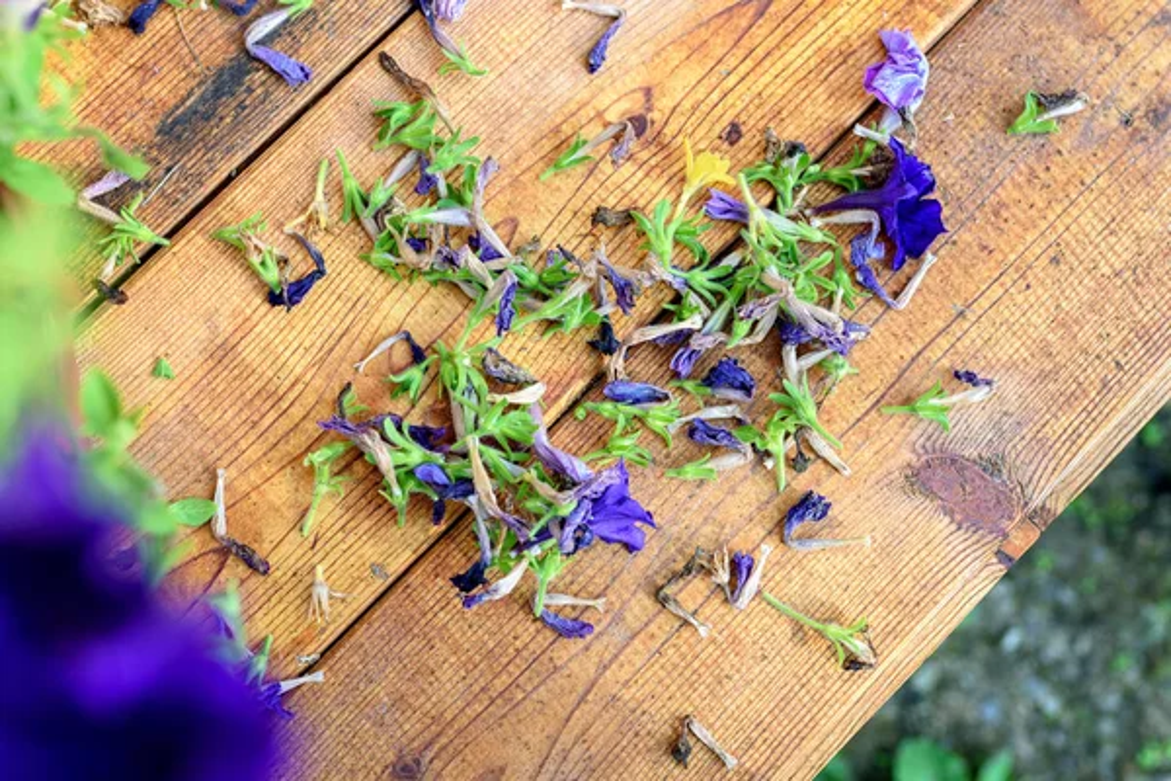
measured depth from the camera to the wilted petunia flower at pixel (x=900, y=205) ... 28 inches.
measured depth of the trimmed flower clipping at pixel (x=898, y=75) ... 28 inches.
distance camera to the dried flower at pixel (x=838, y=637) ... 28 inches.
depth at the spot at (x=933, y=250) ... 29 inches.
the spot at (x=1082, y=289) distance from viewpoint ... 29 inches.
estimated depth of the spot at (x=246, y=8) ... 28 inches.
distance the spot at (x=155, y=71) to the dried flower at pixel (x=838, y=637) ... 14 inches.
